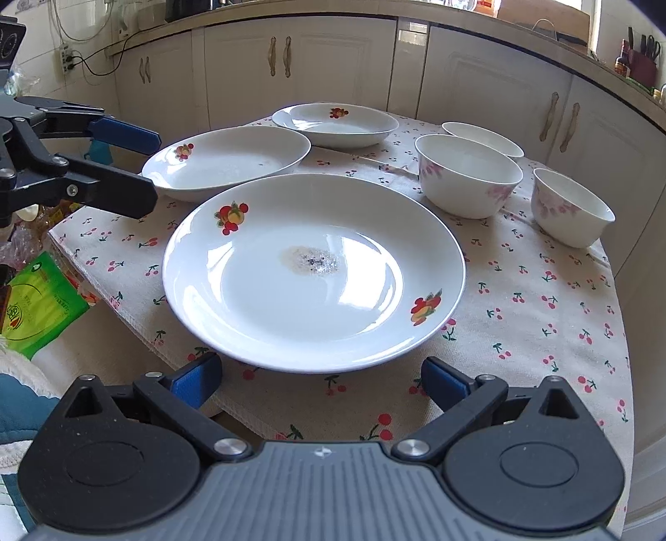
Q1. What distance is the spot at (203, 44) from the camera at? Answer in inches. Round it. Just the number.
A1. 33

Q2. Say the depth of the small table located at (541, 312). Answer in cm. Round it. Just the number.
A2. 18

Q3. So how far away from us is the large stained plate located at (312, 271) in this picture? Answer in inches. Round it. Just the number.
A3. 8

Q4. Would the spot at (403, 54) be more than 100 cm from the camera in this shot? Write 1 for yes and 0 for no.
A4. 0

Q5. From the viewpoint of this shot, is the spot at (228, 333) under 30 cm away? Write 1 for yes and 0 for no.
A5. 1

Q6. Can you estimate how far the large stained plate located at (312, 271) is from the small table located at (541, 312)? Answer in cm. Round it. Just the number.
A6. 17

